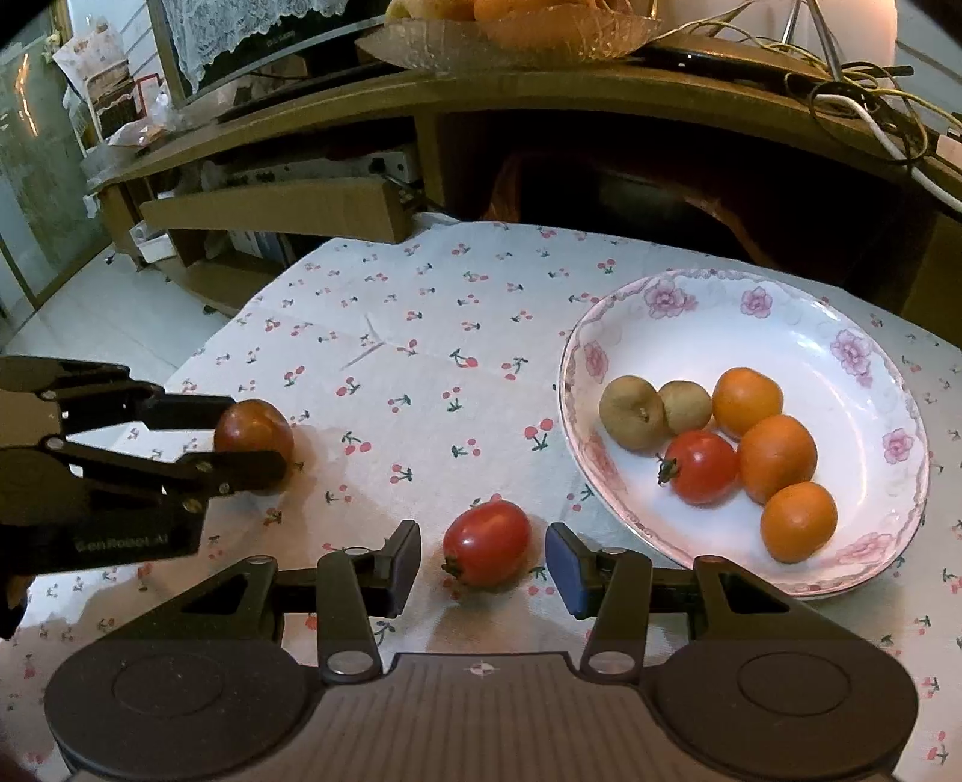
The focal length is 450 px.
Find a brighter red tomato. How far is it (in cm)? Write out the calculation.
Position in the image: (487, 543)
Endpoints: (442, 544), (532, 544)
Span in pixels = 532 − 442 = 90 px
Physical span ≈ 2.8 cm
Distance = focal length × physical span ÷ span in pixels = 450 × 2.8 ÷ 90 = 14.0 cm
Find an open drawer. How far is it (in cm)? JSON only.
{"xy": [270, 208], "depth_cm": 35.0}
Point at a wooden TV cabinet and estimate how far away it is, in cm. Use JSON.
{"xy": [542, 103], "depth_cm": 21.5}
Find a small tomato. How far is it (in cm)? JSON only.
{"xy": [700, 465], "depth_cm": 13.2}
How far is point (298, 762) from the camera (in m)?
0.035
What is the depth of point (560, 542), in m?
0.110
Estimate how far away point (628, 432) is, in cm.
14.8
